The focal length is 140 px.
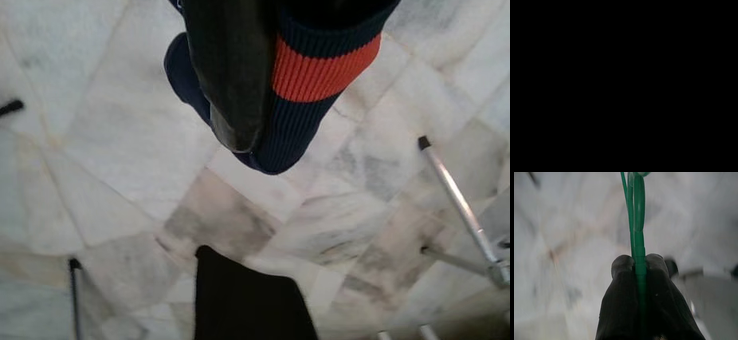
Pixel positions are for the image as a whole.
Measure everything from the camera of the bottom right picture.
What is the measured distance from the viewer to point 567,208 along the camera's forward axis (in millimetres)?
782

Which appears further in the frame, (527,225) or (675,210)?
(527,225)

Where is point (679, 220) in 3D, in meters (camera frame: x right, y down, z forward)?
(0.231, -0.160, 0.599)

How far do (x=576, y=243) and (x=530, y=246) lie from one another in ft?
1.04

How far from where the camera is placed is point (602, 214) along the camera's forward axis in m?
0.68

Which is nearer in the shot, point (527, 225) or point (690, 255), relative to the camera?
point (690, 255)

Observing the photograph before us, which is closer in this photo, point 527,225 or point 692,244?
point 692,244

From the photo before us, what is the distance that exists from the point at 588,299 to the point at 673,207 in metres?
0.57

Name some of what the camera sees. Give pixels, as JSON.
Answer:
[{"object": "green hanger", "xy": [637, 214]}]

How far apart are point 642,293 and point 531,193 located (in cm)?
103.8

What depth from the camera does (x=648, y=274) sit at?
0.238ft

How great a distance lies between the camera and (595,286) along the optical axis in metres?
0.67

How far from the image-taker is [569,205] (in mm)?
780

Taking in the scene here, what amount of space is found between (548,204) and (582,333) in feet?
2.44

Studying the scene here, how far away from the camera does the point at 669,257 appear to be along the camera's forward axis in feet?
1.93

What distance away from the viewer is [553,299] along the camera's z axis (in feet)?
2.41

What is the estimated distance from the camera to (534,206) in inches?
32.55

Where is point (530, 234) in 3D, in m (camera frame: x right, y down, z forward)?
(-0.567, -0.134, 0.822)
